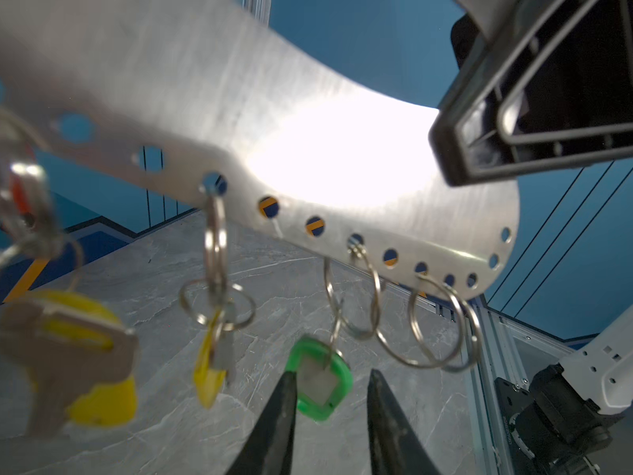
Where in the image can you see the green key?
(319, 379)

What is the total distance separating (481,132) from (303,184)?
49mm

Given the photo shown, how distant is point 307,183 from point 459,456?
1.597 ft

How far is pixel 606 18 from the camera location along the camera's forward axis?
0.07 m

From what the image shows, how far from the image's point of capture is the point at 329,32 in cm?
57.7

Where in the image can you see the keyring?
(216,252)

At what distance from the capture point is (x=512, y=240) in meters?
0.08

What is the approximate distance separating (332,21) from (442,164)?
646 millimetres

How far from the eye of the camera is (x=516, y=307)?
2.142 feet

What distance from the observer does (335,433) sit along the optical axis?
1.211ft

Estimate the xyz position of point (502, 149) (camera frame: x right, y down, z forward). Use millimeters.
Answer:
(51, -22, 69)

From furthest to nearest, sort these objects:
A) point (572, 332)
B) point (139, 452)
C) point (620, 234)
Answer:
point (572, 332)
point (620, 234)
point (139, 452)

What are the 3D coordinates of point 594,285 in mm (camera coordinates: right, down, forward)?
(628, 101, 565)

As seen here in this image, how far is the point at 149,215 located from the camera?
1.931 feet

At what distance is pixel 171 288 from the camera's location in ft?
1.65

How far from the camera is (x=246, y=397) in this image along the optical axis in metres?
0.38

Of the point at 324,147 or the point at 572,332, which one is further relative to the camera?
the point at 572,332

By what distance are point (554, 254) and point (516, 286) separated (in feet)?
0.35
